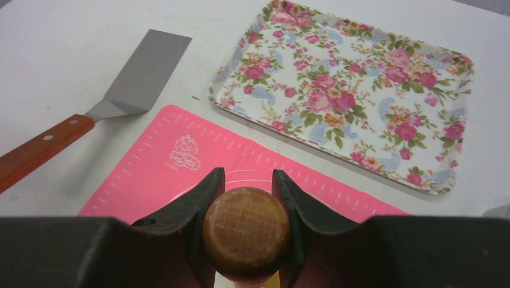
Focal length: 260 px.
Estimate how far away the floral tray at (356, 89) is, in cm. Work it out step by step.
True size ≈ 29.7 cm
Opposite edges: (239, 40), (463, 131)
Size in pixels = √((463 − 239)² + (131 − 40)²) = 242 px
Distance from the camera = focal length × true size ÷ size in pixels = 260 × 29.7 ÷ 242 = 31.9 cm
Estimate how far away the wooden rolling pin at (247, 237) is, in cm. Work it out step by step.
True size ≈ 2.7 cm
Opposite edges: (202, 237), (290, 237)
Size in pixels = 290 − 202 = 88 px
Distance from the camera = focal length × true size ÷ size in pixels = 260 × 2.7 ÷ 88 = 8.0 cm
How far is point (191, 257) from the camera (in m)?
0.076
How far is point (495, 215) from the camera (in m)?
0.251
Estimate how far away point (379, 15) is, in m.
0.398
